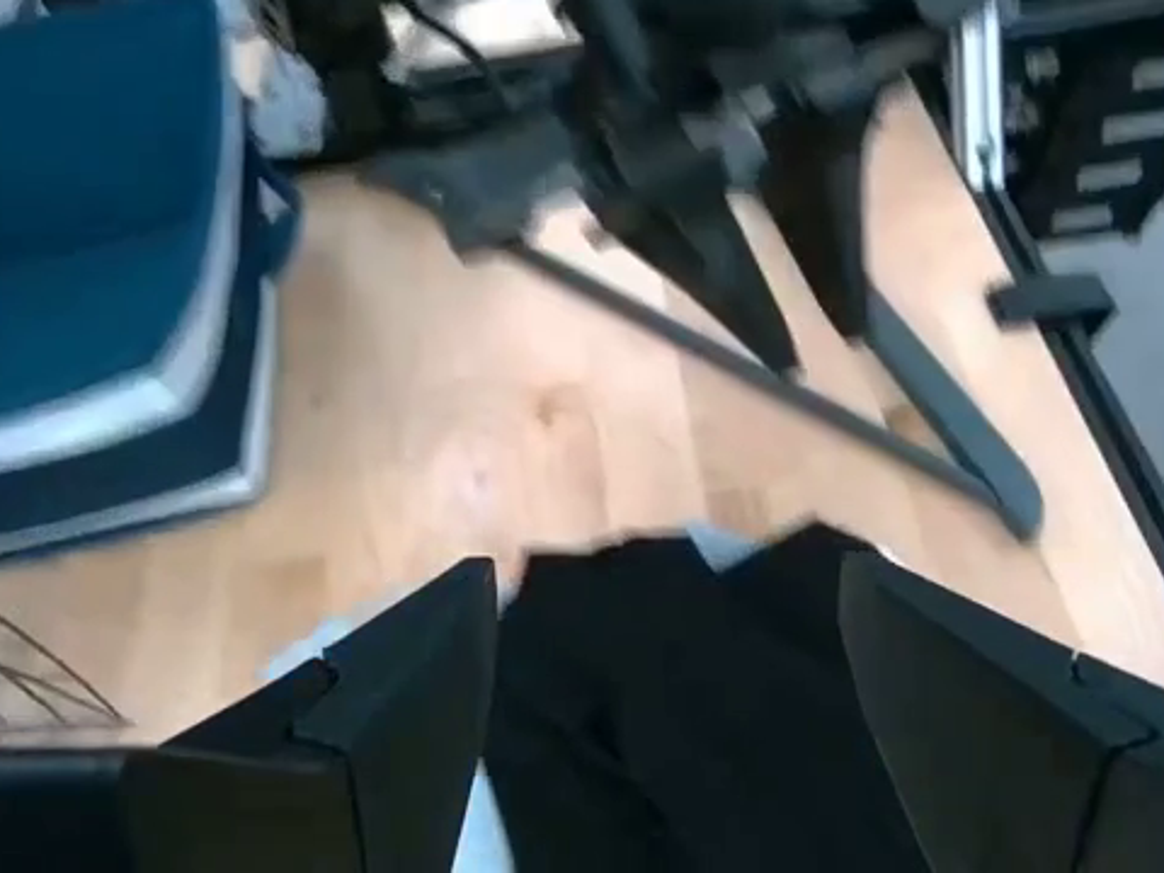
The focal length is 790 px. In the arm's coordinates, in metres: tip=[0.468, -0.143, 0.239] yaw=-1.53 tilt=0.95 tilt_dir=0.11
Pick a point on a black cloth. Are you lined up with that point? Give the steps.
Black cloth: pixel (685, 760)
Spot straight below the gripper: (674, 825)
Gap right in the picture ≈ 0.005 m
Gap up in the picture ≈ 0.021 m
Picture right, in the arm's axes = (cos(yaw), sin(yaw)) = (cos(-1.53), sin(-1.53)) = (0.041, -0.999)
Picture up, in the arm's axes = (-sin(yaw), cos(yaw)) = (0.999, 0.041)
Move = gap right · picture right + gap up · picture up = 0.005 · (0.041, -0.999) + 0.021 · (0.999, 0.041) = (0.021, -0.004) m
Goal = tip + move = (0.468, -0.143) + (0.021, -0.004) = (0.489, -0.147) m
Distance to move = √(0.021² + (-0.004)²) = 0.021 m
Lined up (within 0.02 m)? 0.021 ≥ 0.02, so no
